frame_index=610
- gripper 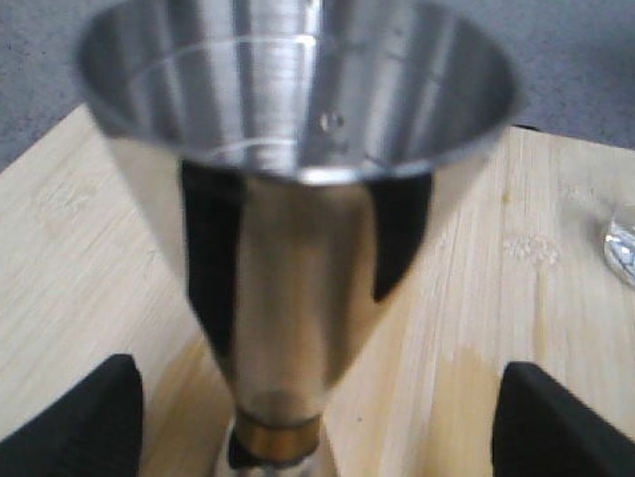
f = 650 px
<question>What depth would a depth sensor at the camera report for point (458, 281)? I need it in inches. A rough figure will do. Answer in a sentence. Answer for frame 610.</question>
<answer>It's about 8 inches away.</answer>
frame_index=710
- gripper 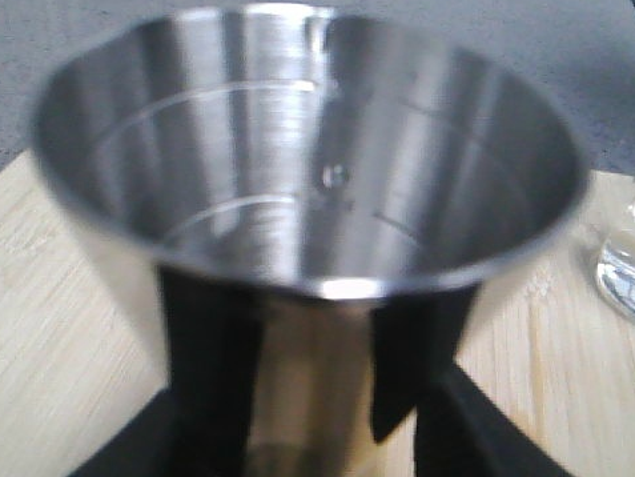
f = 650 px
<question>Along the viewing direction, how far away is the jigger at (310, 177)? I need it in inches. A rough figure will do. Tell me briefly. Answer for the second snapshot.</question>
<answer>Close to 4 inches.</answer>
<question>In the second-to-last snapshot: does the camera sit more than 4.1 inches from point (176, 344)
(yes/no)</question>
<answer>Yes</answer>
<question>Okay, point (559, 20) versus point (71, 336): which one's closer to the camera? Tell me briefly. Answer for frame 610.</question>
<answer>point (71, 336)</answer>
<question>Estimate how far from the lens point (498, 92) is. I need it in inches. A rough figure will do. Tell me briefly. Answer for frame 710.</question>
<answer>About 3 inches.</answer>
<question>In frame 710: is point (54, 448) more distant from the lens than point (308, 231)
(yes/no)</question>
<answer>Yes</answer>
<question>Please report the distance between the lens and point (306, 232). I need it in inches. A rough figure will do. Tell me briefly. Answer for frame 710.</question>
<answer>Looks like 4 inches.</answer>
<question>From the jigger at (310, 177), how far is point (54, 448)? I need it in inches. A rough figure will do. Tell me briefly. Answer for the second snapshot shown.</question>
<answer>About 4 inches, straight-line.</answer>
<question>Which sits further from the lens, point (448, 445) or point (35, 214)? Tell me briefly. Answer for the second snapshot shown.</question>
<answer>Farther: point (35, 214)</answer>
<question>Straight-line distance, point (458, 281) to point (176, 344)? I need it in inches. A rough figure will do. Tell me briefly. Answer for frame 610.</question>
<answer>~4 inches</answer>
